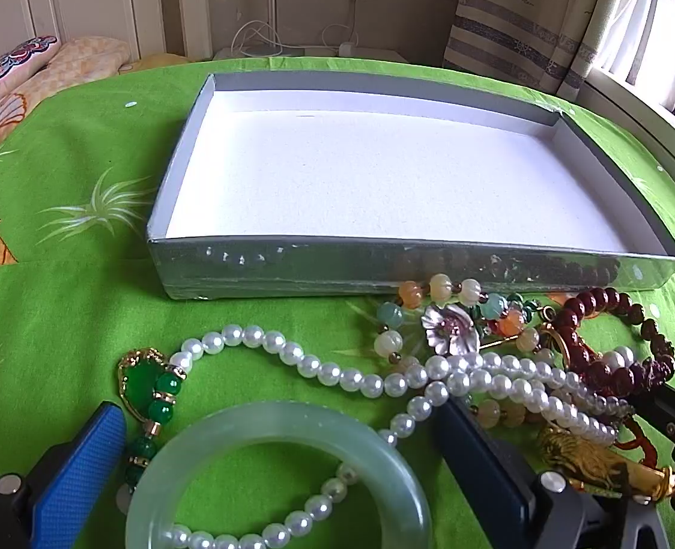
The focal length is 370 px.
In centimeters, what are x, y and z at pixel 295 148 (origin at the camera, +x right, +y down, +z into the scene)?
(-2.3, -7.3, 20.6)

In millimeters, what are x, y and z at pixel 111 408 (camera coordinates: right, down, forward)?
(-66, 39, 89)

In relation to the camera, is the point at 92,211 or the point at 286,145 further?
the point at 286,145

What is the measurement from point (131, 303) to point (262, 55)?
849 mm

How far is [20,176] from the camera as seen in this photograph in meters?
0.18

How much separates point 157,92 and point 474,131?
0.26 meters

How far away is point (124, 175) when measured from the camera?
0.589ft

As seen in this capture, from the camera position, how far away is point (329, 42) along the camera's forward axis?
897 mm

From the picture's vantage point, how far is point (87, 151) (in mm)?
196

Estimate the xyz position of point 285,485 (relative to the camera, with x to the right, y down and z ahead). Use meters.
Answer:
(-0.013, 0.061, 0.095)

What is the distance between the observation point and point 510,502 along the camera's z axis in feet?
0.21

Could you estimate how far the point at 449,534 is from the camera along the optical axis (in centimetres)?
8.8

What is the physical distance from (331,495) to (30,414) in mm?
109

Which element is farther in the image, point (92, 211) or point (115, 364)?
point (92, 211)

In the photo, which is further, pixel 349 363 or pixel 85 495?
pixel 349 363

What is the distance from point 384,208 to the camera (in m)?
0.18

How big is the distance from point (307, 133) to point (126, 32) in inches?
36.67

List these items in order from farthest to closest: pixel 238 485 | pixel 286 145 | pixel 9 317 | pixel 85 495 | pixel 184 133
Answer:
1. pixel 286 145
2. pixel 184 133
3. pixel 9 317
4. pixel 238 485
5. pixel 85 495

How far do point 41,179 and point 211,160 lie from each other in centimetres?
11.8

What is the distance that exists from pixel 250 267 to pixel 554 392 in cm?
11.7

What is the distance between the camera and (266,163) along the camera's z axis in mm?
193

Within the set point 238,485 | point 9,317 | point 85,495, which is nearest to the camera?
point 85,495

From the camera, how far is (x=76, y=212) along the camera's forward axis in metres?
0.16
